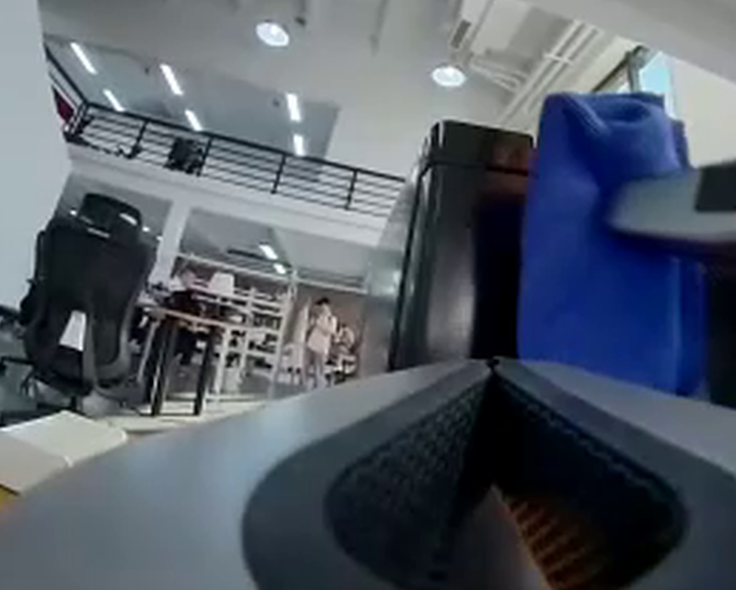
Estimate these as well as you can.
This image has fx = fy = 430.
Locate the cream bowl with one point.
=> I don't see any cream bowl in this image.
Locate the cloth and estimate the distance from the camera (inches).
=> (609, 243), 6.4 in
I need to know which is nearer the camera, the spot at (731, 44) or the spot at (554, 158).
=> The spot at (554, 158), it seems.
